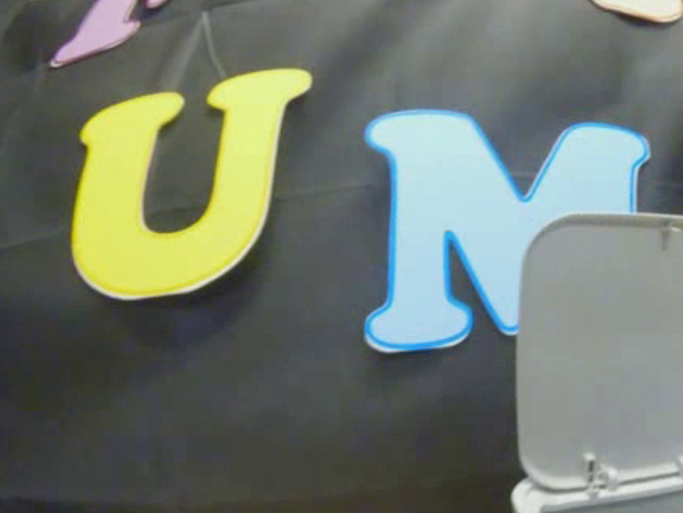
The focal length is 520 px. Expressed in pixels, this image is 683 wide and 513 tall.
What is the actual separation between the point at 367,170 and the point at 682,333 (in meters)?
0.42

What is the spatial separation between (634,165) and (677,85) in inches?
7.34

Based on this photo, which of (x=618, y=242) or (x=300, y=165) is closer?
(x=618, y=242)

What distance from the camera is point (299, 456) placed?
57.2 centimetres

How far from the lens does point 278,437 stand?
578 mm

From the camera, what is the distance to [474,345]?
0.56m

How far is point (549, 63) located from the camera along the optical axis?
0.63m

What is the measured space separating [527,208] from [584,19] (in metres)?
0.37

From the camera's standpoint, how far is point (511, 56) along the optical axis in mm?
637

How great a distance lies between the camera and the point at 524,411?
296mm

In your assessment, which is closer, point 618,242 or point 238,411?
point 618,242

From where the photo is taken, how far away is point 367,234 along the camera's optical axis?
1.968 feet

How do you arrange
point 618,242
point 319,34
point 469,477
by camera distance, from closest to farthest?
point 618,242
point 469,477
point 319,34

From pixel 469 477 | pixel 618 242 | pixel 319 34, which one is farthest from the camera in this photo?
pixel 319 34

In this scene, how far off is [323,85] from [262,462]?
1.727ft

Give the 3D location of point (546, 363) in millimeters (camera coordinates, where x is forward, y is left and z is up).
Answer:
(296, -129, -76)

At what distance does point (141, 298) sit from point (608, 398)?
0.56 meters

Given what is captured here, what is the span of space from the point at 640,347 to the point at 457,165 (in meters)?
0.37

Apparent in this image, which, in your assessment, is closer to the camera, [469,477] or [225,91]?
[469,477]

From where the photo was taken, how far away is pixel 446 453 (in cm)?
54.4

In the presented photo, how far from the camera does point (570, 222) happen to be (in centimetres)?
29.6

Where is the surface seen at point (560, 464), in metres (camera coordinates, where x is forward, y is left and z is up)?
(0.286, -0.140, -0.155)

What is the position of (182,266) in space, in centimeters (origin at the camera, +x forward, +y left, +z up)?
(62.4, 20.1, -0.1)
